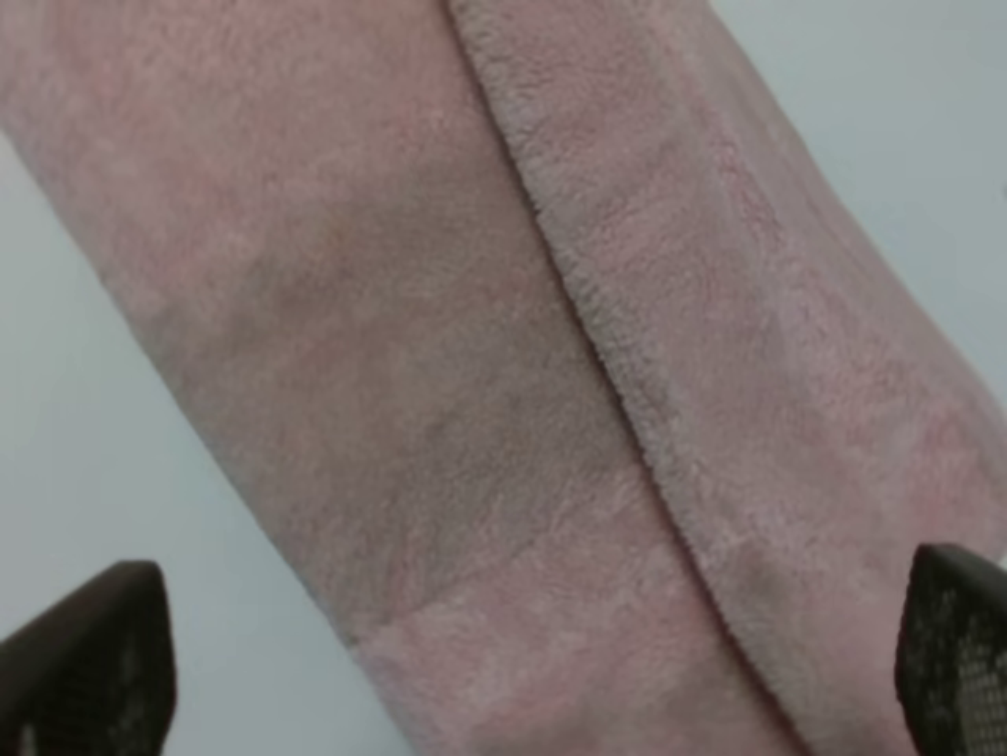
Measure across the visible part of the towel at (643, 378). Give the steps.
Physical size: about 20.3 cm
Opposite edges: (164, 378), (971, 378)
Size in pixels = 971 - 164 = 807 px
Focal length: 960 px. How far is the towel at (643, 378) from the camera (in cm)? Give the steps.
Distance from the camera = focal length * physical size / size in pixels = 960 * 20.3 / 807 = 24.1 cm
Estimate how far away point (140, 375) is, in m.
0.231
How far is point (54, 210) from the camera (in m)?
0.229
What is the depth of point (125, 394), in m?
0.231
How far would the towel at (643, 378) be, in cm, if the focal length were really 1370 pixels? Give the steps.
Distance from the camera = focal length * physical size / size in pixels = 1370 * 20.3 / 807 = 34.5 cm
